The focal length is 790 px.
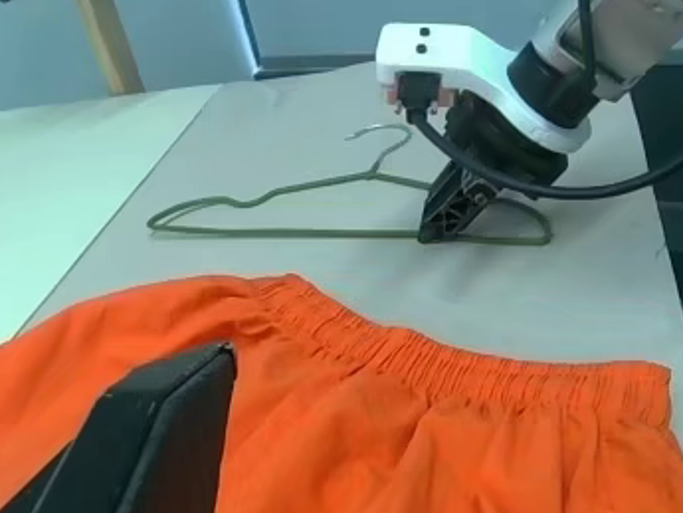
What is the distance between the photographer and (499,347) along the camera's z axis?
383 mm

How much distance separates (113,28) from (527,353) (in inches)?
26.27

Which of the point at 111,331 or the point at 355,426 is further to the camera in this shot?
the point at 111,331

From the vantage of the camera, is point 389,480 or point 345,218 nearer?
point 389,480

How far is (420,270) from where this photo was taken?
46.2 centimetres

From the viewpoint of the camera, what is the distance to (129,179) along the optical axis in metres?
0.68

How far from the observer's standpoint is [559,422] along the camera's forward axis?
0.30 metres

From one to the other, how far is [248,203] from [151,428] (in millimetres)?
512

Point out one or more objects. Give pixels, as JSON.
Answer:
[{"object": "thin wire hanger", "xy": [295, 210]}]

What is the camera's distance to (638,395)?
305mm

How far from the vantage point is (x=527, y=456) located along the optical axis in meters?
0.29

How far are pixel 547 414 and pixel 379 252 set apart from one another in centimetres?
20.0

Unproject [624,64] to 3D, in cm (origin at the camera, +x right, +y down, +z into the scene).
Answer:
(13.8, -9.4, 37.9)

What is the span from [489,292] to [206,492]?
350 mm

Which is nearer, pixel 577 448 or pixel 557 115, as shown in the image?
pixel 577 448

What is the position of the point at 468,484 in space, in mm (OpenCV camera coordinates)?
(48, 87, 287)

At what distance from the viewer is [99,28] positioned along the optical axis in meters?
0.86

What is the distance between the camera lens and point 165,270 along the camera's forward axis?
52.8 centimetres
